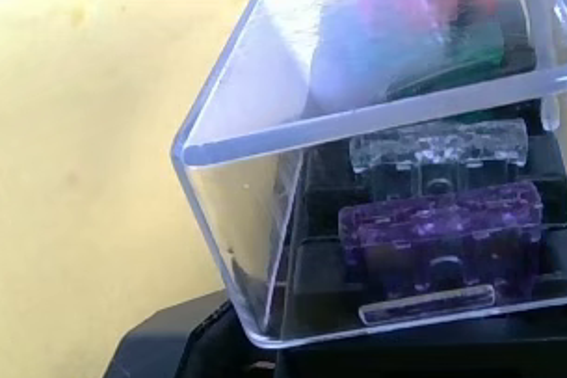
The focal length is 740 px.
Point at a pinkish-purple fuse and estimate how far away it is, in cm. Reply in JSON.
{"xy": [445, 252], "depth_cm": 7.4}
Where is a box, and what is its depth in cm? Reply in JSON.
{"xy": [395, 164], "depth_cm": 8.0}
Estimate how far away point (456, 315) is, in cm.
7.5
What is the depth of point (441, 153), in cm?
7.9
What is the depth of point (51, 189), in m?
0.141
